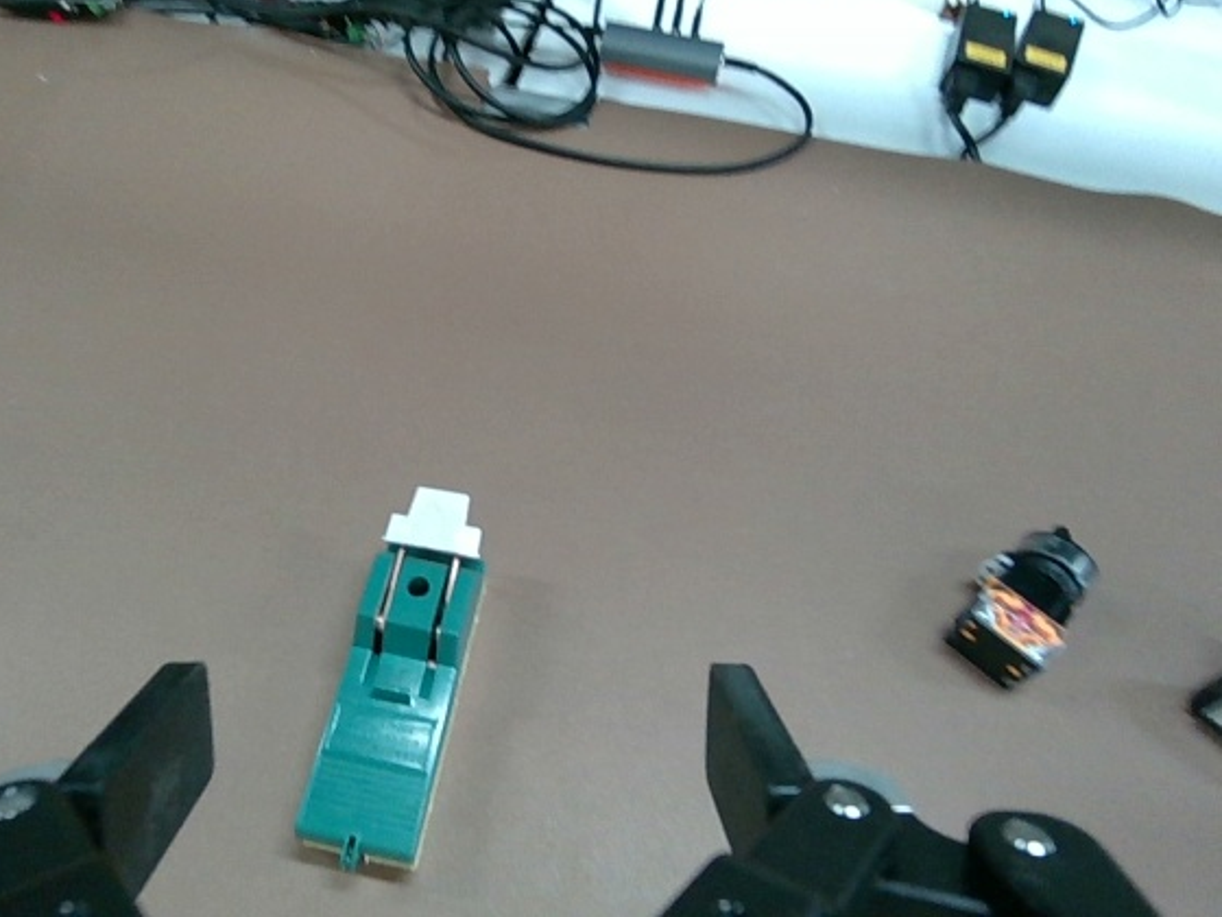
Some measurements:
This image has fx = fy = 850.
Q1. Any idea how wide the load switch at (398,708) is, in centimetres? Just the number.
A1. 4.3

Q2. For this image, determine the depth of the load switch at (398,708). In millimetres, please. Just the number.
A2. 316

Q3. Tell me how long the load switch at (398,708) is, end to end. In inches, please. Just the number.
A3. 5.5

